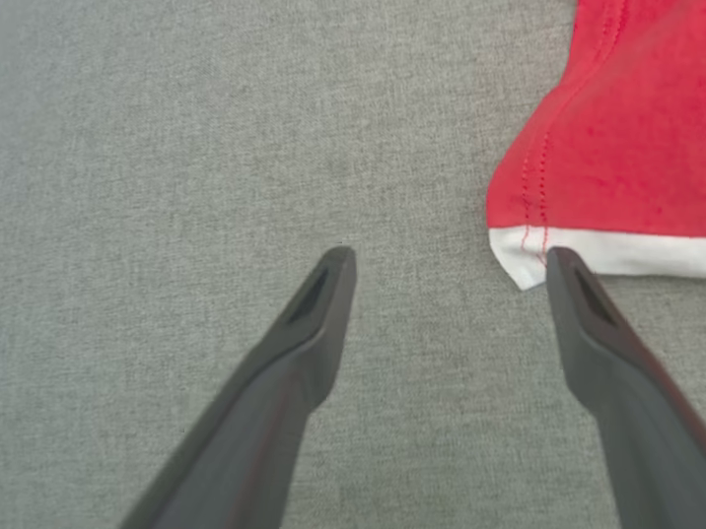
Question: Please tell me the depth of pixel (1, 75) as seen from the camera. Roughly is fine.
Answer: Roughly 248 mm from the viewpoint.

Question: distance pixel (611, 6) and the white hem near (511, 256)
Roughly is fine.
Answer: It comes to 93 mm.

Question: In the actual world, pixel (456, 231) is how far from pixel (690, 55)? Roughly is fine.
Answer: Looks like 85 mm.

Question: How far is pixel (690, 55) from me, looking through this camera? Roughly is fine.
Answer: The camera is 114 mm from pixel (690, 55).

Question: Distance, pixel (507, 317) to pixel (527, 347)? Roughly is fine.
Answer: Around 11 mm.

